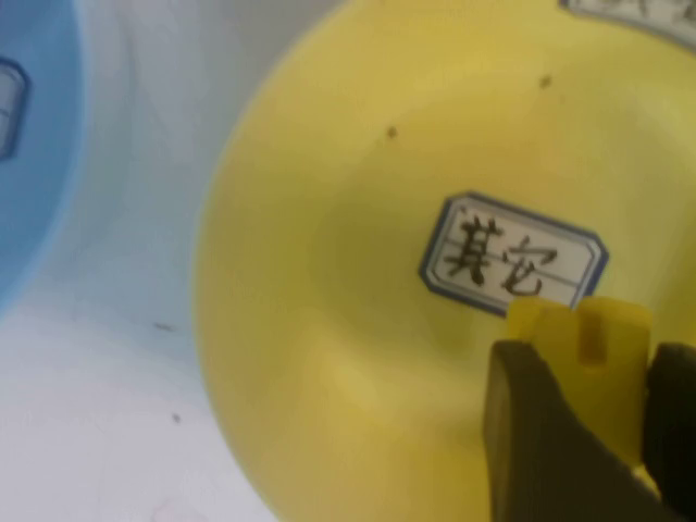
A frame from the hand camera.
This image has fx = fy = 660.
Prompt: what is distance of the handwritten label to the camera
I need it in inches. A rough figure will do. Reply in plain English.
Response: Roughly 6 inches from the viewpoint.

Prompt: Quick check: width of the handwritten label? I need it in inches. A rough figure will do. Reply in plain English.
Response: Around 1 inch, I'd say.

